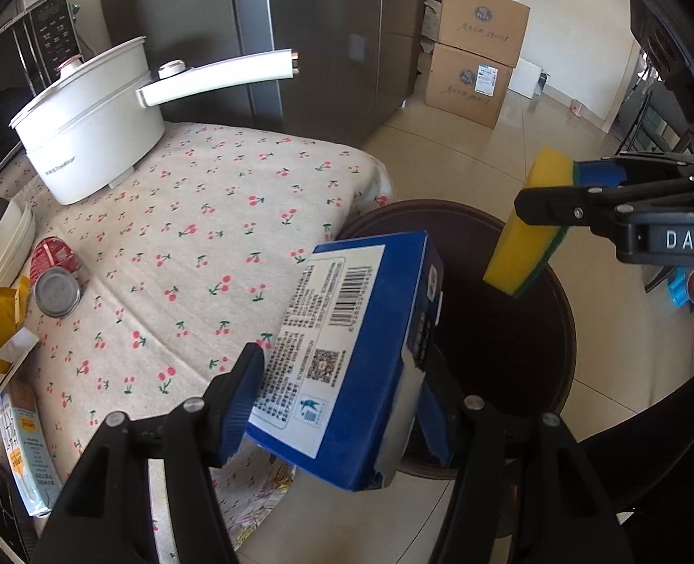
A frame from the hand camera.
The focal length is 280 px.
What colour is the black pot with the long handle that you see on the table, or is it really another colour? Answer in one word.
White

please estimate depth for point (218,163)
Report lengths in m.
0.272

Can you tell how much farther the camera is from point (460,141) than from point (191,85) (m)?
0.615

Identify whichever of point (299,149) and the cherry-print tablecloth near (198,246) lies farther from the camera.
point (299,149)

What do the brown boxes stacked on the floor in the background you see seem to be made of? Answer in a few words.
Brown cardboard

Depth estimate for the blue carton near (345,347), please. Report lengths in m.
0.096

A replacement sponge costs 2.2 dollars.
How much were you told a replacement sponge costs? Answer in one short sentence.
A replacement sponge costs 2.2 dollars.

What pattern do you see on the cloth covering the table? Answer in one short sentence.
It has small red cherries with green stems and leaves scattered on a pale background.

